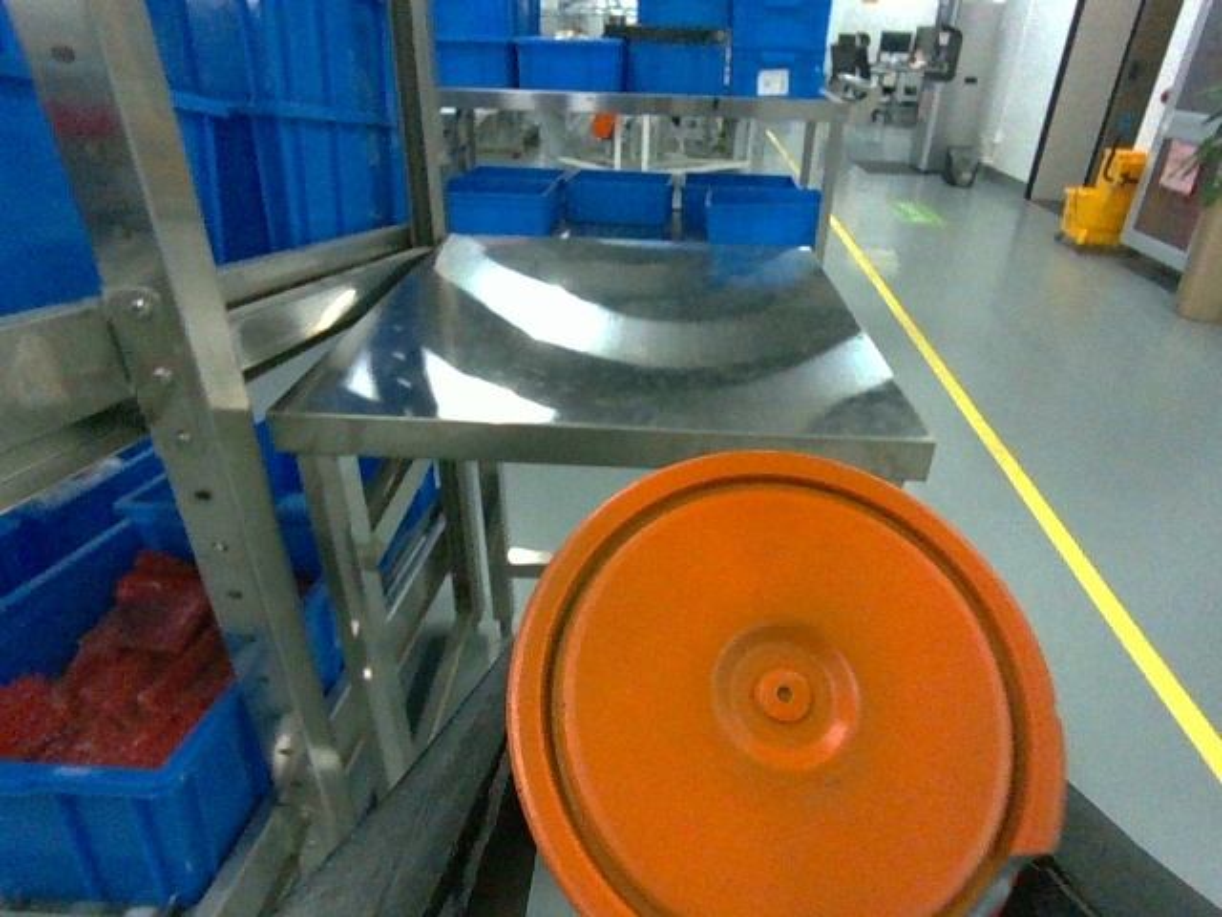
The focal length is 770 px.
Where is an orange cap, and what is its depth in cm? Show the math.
Position in the image: (783, 711)
Opposite edges: (510, 684), (1051, 684)
Apparent size = 1051 − 510 = 541 px
Actual size ≈ 4.6 cm
Depth = focal length × actual size / apparent size = 770 × 4.6 / 541 = 6.5 cm
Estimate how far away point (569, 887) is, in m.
0.06
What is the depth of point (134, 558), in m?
1.06
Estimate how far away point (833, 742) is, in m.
0.07
